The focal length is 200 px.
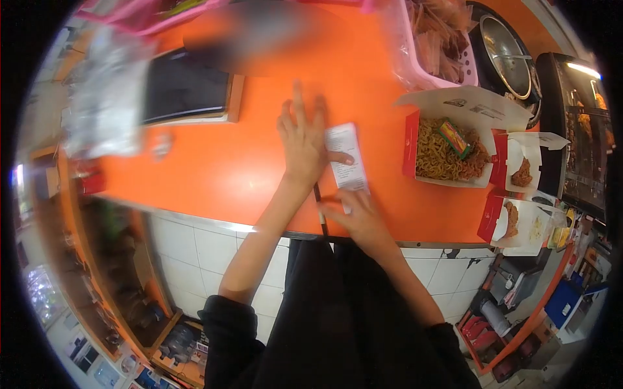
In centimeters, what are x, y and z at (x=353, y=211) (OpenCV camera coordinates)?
(6.9, 2.8, 31.9)

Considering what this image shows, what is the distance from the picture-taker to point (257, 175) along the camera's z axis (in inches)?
14.58

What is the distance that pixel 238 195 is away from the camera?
38.0 cm

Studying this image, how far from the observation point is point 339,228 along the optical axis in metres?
0.378

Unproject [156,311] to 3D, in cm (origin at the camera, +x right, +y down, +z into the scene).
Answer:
(-162.1, 120.4, 131.0)

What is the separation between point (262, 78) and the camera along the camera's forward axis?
330mm

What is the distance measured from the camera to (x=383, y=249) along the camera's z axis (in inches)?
11.86

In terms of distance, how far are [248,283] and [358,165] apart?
0.276m

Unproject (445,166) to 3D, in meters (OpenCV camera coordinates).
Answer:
(0.243, -0.051, 0.300)

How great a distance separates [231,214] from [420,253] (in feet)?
4.679

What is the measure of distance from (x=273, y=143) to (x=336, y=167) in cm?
12.5

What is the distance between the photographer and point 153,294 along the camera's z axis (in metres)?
1.301

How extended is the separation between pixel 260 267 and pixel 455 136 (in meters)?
0.405

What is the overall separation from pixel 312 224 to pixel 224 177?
7.79 inches

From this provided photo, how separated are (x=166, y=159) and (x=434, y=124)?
55.9 cm

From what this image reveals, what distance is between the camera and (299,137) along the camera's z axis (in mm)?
291

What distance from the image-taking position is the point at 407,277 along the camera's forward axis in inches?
11.71

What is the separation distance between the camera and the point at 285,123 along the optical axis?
28.9 cm
